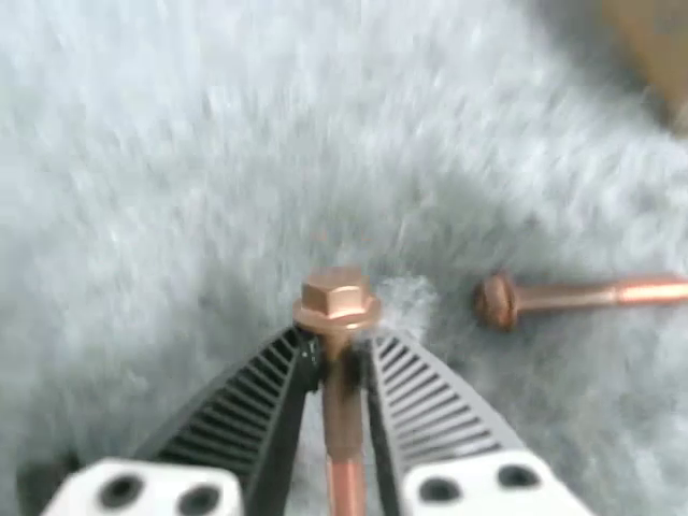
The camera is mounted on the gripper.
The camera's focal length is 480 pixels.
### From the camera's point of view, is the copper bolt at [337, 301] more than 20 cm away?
No.

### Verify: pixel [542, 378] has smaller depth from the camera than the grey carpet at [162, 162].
Yes.

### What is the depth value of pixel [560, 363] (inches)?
6.4 in or so.

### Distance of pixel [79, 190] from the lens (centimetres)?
It's 18.5 cm away.

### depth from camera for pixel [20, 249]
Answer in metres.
0.179 m.

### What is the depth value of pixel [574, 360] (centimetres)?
It's about 16.3 cm away.

